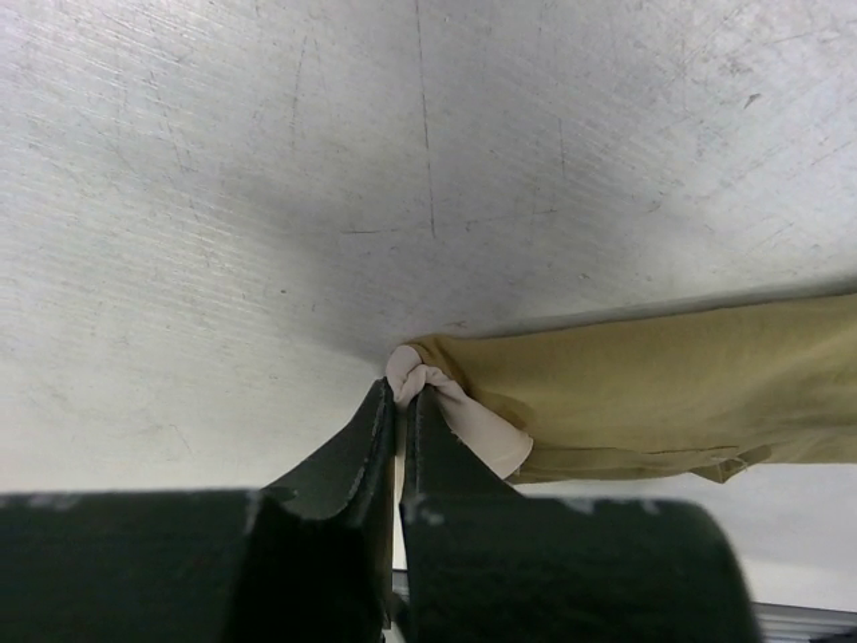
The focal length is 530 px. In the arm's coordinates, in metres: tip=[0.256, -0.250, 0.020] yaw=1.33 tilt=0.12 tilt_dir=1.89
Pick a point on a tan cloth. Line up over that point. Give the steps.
Tan cloth: at (713, 394)
Going straight down, the gripper lands at: (406, 367)
Error right in the image ~ 0.093 m
Error up in the image ~ -0.010 m
Image right, in the arm's axes = (cos(yaw), sin(yaw)) = (cos(1.33), sin(1.33)) = (0.238, 0.971)
Image up, in the arm's axes = (-sin(yaw), cos(yaw)) = (-0.971, 0.238)
Move = error right * image right + error up * image up = 0.093 * (0.238, 0.971) + (-0.010) * (-0.971, 0.238) = (0.032, 0.088) m
New position = tip + move = (0.256, -0.250) + (0.032, 0.088) = (0.288, -0.162) m
Length of the move = sqrt(0.032**2 + 0.088**2) = 0.094 m
Lined up already (within 0.02 m)? 0.094 >= 0.02, so no
